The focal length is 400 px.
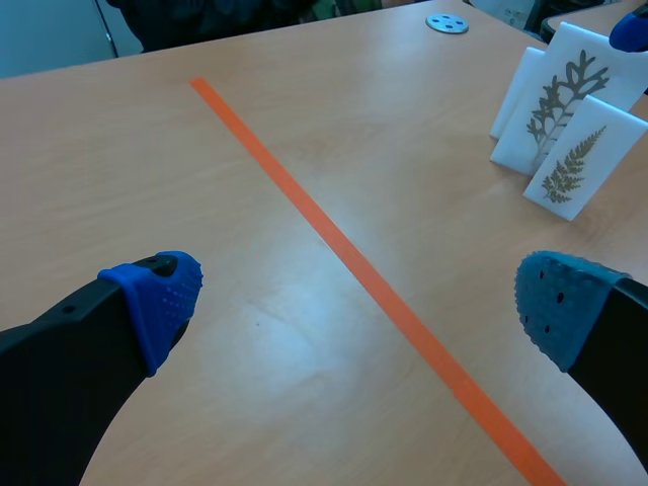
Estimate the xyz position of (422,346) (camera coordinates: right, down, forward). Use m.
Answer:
(0.070, 0.070, 0.293)

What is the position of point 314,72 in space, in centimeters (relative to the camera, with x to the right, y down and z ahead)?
(-1.7, -23.4, 51.9)

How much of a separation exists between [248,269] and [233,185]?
0.099 meters

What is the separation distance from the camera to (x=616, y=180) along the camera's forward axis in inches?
17.25

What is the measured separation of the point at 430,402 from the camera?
0.269m

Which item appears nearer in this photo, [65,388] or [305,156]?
[65,388]

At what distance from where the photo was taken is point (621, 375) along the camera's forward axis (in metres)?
0.080

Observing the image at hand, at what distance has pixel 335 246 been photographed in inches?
13.59

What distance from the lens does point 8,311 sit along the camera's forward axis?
283mm

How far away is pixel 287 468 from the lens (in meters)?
0.237

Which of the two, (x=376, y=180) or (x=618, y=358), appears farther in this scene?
(x=376, y=180)

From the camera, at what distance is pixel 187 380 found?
26.5 cm

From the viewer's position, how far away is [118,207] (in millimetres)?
351

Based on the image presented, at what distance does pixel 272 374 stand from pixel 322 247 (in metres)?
0.117

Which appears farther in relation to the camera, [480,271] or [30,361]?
[480,271]

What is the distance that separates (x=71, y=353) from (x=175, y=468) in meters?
0.203

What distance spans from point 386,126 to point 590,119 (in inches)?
7.96

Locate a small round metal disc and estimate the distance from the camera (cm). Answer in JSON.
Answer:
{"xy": [446, 23], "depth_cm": 64.6}
